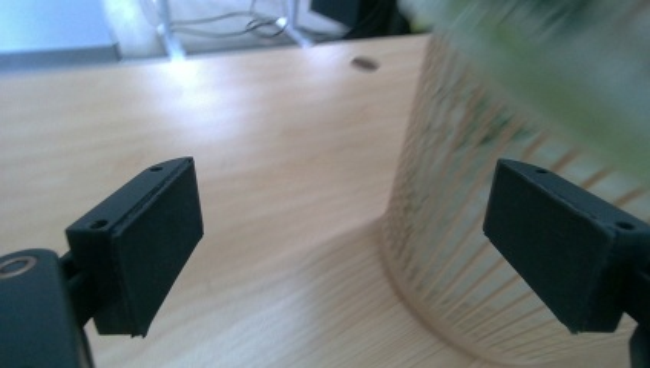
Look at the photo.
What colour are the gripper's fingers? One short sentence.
The gripper's fingers are black.

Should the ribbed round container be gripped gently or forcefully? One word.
Gently

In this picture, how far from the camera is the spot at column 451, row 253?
21.4 cm

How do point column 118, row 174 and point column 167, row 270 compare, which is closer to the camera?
Point column 167, row 270

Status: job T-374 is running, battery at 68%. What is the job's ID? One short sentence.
The job's ID is T-374.

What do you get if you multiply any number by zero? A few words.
Always zero

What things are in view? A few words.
Gripper fingers, wooden table, ribbed container, cables

